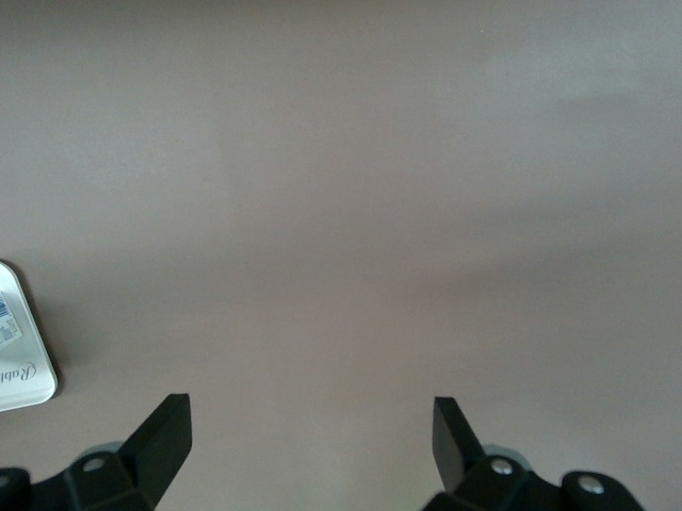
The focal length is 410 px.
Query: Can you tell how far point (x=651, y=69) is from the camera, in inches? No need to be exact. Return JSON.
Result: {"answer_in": 21}
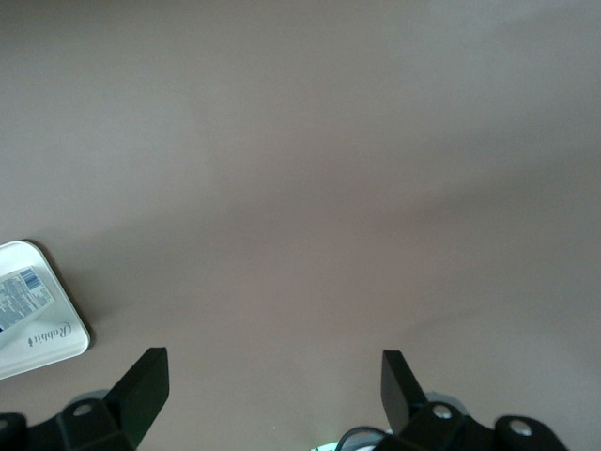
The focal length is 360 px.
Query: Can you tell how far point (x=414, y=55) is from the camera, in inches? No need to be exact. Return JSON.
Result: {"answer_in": 20}
